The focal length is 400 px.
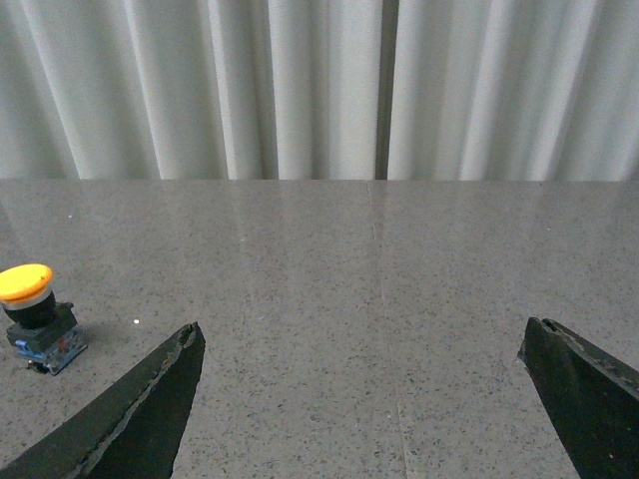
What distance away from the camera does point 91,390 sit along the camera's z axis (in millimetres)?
289

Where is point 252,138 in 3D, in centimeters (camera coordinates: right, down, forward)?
(-11.1, -17.3, 64.9)

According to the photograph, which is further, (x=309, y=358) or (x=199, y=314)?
(x=199, y=314)

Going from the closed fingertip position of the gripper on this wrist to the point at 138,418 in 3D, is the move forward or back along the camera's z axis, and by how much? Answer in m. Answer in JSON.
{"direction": "back", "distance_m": 0.030}

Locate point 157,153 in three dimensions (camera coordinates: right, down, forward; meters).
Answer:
(-0.264, -0.148, 0.643)

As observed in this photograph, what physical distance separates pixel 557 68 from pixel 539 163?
0.475 feet

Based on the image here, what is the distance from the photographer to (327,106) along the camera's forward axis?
0.630m

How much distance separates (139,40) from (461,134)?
0.501 meters

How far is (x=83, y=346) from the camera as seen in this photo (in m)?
0.324

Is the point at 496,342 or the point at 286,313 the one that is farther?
the point at 286,313

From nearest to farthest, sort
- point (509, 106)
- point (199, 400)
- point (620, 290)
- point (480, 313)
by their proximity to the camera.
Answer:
point (199, 400) < point (480, 313) < point (620, 290) < point (509, 106)

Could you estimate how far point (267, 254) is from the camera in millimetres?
452

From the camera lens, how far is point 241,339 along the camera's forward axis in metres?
0.332

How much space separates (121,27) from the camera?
1.867ft

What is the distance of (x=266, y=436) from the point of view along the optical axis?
0.838ft

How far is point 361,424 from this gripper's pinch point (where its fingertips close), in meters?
0.189

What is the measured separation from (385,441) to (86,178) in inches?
25.30

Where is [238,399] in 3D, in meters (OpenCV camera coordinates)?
(-0.058, 0.110, 0.280)

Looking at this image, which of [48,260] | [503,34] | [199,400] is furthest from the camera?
[503,34]

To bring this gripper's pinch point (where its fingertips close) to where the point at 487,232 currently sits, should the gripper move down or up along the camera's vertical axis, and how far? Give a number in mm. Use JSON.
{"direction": "up", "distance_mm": 38}

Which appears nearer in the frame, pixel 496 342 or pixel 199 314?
pixel 496 342

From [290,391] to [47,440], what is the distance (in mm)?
237

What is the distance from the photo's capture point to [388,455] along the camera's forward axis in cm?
24.3

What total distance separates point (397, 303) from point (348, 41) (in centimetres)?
39.4

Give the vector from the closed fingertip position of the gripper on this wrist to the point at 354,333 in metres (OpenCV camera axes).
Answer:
(0.022, 0.054, 0.237)

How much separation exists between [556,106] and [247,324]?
0.569 m

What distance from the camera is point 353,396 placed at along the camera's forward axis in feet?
0.923
